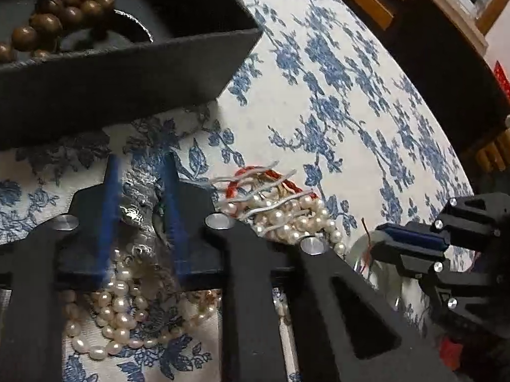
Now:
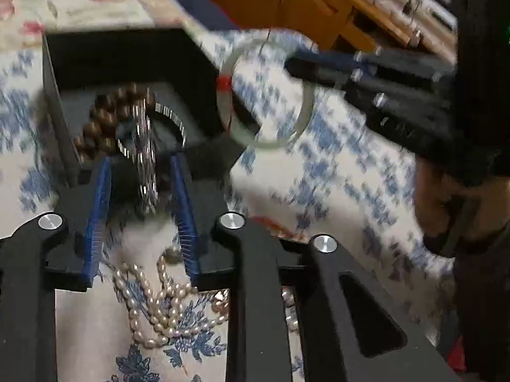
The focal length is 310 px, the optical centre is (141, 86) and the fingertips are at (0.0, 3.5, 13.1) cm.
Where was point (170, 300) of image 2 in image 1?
[129, 290]
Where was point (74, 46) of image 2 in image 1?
out of view
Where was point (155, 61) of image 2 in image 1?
out of view
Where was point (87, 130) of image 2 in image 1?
[18, 36]
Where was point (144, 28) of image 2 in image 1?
out of view
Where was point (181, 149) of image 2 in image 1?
[139, 50]
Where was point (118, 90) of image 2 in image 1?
out of view
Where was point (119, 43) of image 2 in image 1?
out of view
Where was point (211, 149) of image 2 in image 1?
[180, 53]
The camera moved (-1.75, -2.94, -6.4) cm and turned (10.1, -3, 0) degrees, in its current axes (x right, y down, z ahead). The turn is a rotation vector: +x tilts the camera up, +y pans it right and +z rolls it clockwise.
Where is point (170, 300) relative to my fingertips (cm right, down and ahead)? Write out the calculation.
In image 1: (129, 290)
Lens distortion: too large to triangulate
Depth by eye ≈ 15.2 cm
Right of the camera ≈ 1.7 cm
Down from the camera ≈ 12.8 cm
From the fingertips = (right, down, depth) - fingertips = (1.7, 12.8, 15.2) - (0.0, 3.5, 13.1) = (1.7, 9.3, 2.1) cm
Between the fingers? no
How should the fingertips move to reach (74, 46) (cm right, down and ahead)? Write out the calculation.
In image 1: out of view, so can't triangulate
Depth by eye ≈ 24.7 cm
Right of the camera ≈ -5.5 cm
Down from the camera ≈ -3.2 cm
From the fingertips = (right, down, depth) - fingertips = (-5.5, -3.2, 24.7) - (0.0, 3.5, 13.1) = (-5.5, -6.7, 11.6) cm
Between the fingers? no
